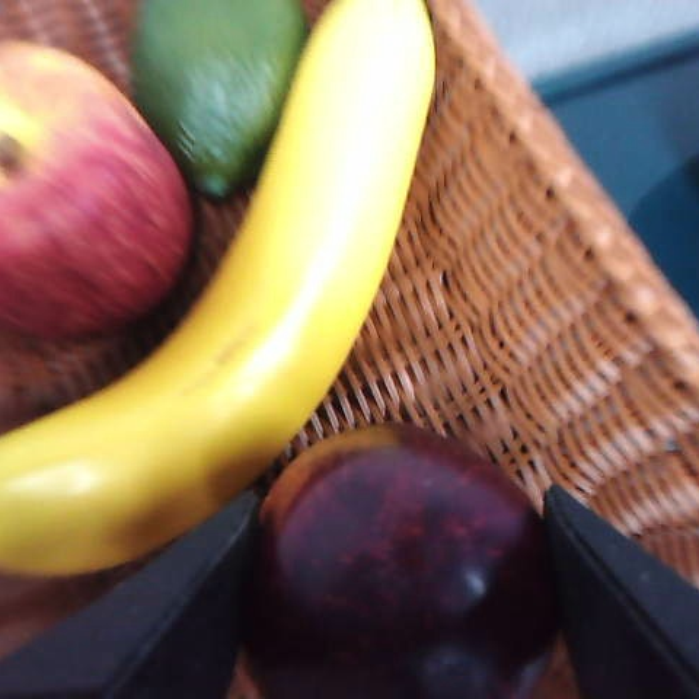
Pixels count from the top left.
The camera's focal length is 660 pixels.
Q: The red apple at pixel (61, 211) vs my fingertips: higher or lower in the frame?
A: higher
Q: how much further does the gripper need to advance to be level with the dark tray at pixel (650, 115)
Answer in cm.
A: 17.7 cm
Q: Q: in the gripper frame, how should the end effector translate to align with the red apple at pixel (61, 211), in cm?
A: 8.1 cm left, 4.7 cm up
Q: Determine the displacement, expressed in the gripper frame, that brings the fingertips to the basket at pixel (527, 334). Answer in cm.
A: 3.6 cm right, 0.6 cm up, 8.2 cm forward
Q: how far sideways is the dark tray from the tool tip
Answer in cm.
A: 9.7 cm right
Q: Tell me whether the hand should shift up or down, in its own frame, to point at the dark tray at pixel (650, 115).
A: up
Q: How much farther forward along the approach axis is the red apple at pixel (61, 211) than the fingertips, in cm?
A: 5.2 cm
